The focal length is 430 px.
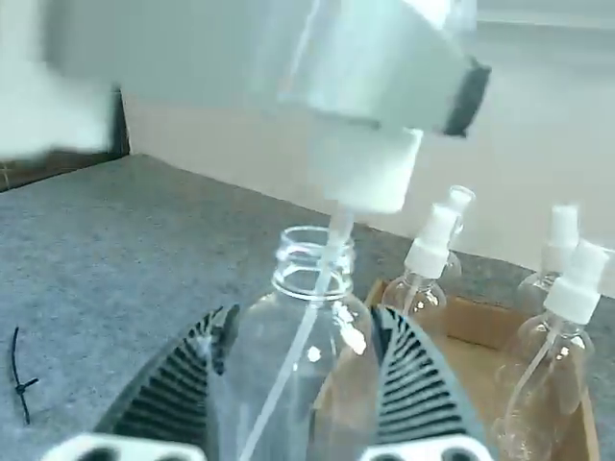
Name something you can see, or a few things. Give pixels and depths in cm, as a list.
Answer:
- open bottle (293, 376): 10.5 cm
- thin dip tube (326, 264): 11.3 cm

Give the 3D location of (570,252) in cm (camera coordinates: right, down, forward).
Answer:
(15.3, 1.3, 26.5)

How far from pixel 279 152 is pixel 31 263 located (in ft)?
1.028

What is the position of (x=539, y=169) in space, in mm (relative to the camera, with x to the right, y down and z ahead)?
(215, -60, 425)

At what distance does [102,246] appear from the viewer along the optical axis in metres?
0.486

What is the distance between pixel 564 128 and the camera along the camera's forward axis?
401 millimetres

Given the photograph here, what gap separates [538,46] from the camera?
38.6 centimetres

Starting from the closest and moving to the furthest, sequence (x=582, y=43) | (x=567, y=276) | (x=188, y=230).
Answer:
(x=567, y=276) → (x=582, y=43) → (x=188, y=230)

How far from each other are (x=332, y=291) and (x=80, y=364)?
0.300 meters

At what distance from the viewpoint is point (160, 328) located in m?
0.370

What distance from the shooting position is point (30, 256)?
0.462m

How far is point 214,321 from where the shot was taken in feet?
0.366

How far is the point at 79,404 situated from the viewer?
29.9 centimetres

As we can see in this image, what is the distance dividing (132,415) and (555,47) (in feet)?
1.413

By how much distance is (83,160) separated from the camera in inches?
27.97

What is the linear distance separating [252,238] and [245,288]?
0.329 feet

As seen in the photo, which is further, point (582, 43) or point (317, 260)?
point (582, 43)

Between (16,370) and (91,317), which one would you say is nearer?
(16,370)
